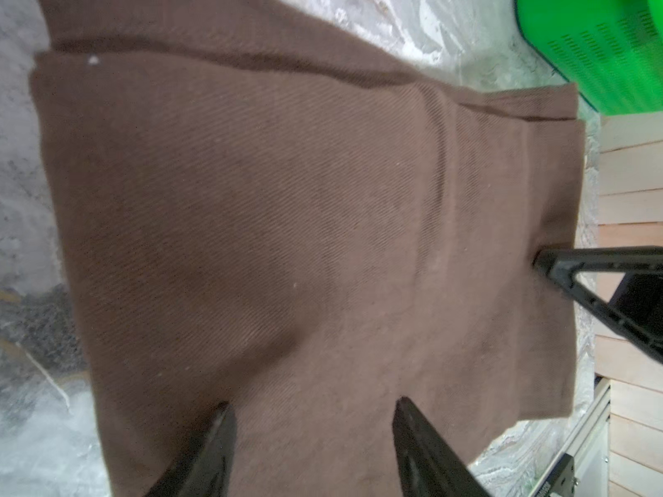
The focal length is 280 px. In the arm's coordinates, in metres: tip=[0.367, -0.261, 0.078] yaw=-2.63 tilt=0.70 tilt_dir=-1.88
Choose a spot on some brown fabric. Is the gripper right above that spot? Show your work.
Brown fabric: pixel (309, 209)
Going straight down, the gripper lands at: (276, 383)
Error right in the image: about 0.008 m
Error up in the image: about 0.068 m
Image right, in the arm's axes = (cos(yaw), sin(yaw)) = (cos(-2.63), sin(-2.63)) = (-0.872, -0.490)
Image up, in the arm's axes = (-sin(yaw), cos(yaw)) = (0.490, -0.872)
Move = error right * image right + error up * image up = 0.008 * (-0.872, -0.490) + 0.068 * (0.490, -0.872) = (0.026, -0.063) m
Goal = tip + move = (0.367, -0.261) + (0.026, -0.063) = (0.393, -0.324) m
Distance to move = sqrt(0.026^2 + (-0.063)^2) = 0.068 m
Lined up (within 0.02 m)? 0.068 >= 0.02, so no
